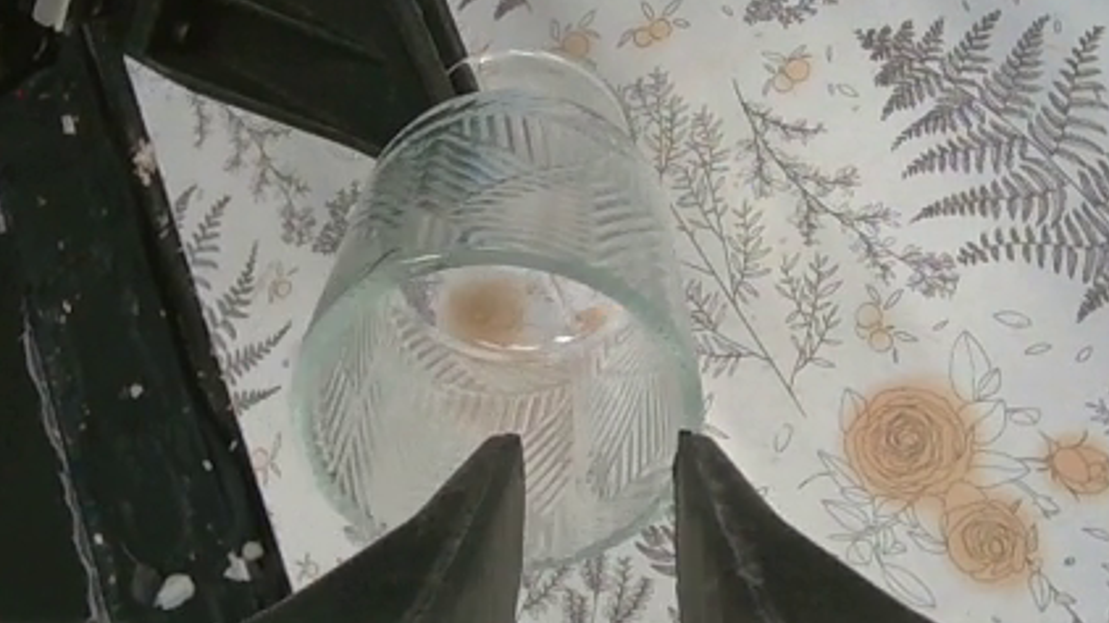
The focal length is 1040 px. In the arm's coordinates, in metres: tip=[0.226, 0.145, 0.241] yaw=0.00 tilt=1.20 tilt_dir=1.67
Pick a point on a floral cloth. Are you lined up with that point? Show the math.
Floral cloth: pixel (1065, 216)
Going straight down, the gripper lands at: (646, 495)
Error right in the image ≈ 0.114 m
Error up in the image ≈ 0.124 m
Image right, in the arm's axes = (cos(yaw), sin(yaw)) = (cos(0.00), sin(0.00)) = (1.000, 0.000)
Image up, in the arm's axes = (-sin(yaw), cos(yaw)) = (0.000, 1.000)
Move = error right × image right + error up × image up = 0.114 × (1.000, 0.000) + 0.124 × (0.000, 1.000) = (0.114, 0.124) m
Goal = tip + move = (0.226, 0.145) + (0.114, 0.124) = (0.340, 0.269) m
Length of the move = √(0.114² + 0.124²) = 0.168 m
Lined up (within 0.02 m)? 0.168 ≥ 0.02, so no
